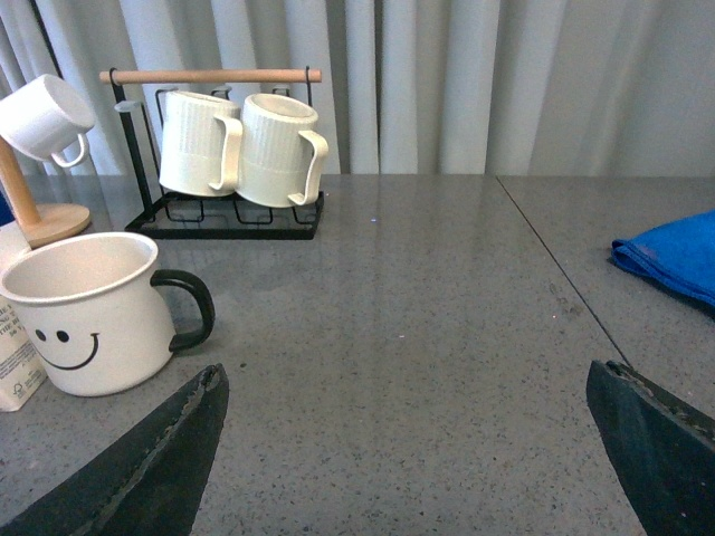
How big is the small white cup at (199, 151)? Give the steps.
Physical span ≈ 10.0 cm
Opposite edges: (196, 194), (205, 95)
Apparent span = sqrt((205 - 196)^2 + (194 - 95)^2) = 99 px
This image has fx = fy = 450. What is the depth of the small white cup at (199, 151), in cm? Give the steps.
Depth = focal length * physical span / apparent span = 450 * 10.0 / 99 = 45.5 cm
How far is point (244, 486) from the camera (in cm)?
24.9
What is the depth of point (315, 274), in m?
0.45
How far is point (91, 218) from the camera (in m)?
0.59
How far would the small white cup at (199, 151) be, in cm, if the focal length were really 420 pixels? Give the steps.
Depth = focal length * physical span / apparent span = 420 * 10.0 / 99 = 42.4 cm
